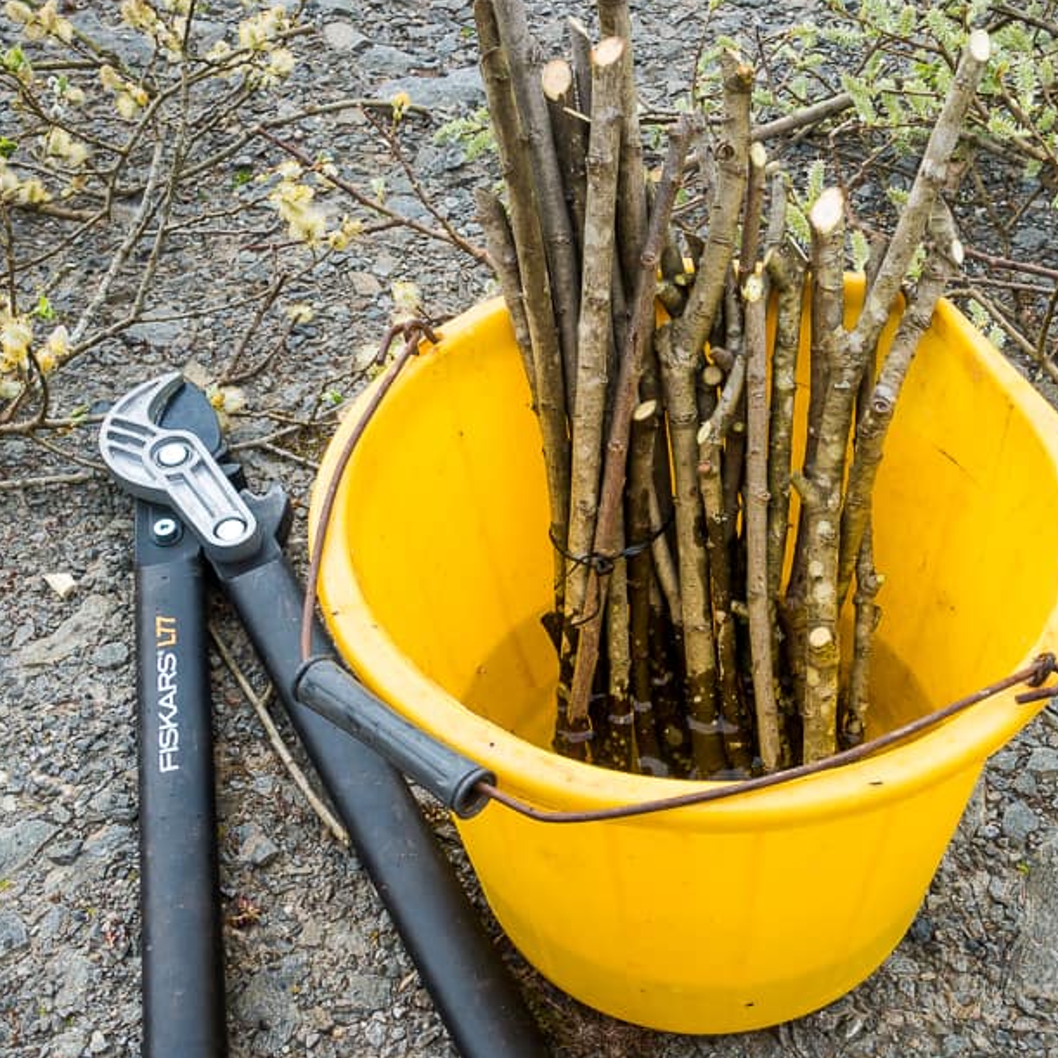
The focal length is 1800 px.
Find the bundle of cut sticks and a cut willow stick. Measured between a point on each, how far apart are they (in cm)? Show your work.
Bundle of cut sticks: at (696, 397), depth: about 75.7 cm
Cut willow stick: at (688, 412), depth: about 74.2 cm
Gap in the image plane: about 1.0 cm
Depth gap = 75.7 - 74.2 = 1.5 cm
Distance = sqrt(gap in the image plane^2 + depth gap^2) = sqrt(1.0^2 + 1.5^2) = 1.8 cm
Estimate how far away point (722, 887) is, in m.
0.686
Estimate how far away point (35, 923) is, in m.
0.864
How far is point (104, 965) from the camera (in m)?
0.849
